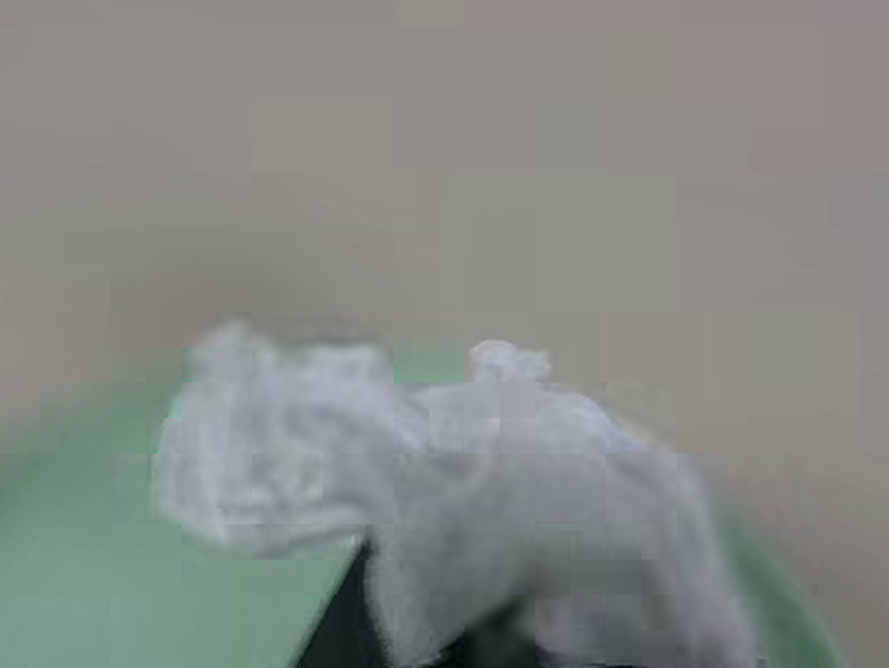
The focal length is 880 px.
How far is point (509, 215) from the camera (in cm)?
25.9
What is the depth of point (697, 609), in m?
0.069
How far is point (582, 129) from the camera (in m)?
0.283
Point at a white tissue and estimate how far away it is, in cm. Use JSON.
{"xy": [498, 489], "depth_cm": 7.3}
